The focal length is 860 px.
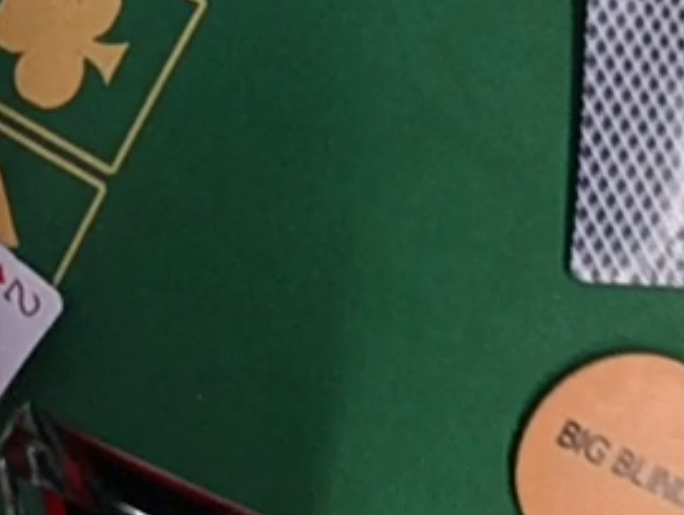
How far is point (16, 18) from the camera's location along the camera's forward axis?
0.581 ft

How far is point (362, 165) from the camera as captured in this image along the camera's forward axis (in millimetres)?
175

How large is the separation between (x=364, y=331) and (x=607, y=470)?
60 millimetres

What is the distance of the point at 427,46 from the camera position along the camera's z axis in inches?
6.83

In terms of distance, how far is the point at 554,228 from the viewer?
174 mm

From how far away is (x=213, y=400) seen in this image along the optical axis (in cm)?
17.9

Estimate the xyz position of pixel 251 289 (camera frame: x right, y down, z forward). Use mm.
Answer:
(-19, 7, 178)

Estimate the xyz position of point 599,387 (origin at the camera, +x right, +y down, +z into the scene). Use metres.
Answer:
(0.053, 0.027, 0.173)

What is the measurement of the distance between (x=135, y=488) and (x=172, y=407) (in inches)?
3.74

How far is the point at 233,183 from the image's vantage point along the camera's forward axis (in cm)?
17.7

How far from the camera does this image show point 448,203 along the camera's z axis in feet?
0.574

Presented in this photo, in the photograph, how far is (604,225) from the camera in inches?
6.73

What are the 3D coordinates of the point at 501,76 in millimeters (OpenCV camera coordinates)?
(33, -37, 173)

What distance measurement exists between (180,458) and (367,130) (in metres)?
0.080

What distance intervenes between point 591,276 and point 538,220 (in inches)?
0.63

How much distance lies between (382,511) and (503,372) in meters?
0.039

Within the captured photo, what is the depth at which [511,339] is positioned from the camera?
0.176 metres

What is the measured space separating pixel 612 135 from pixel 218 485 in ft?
0.363
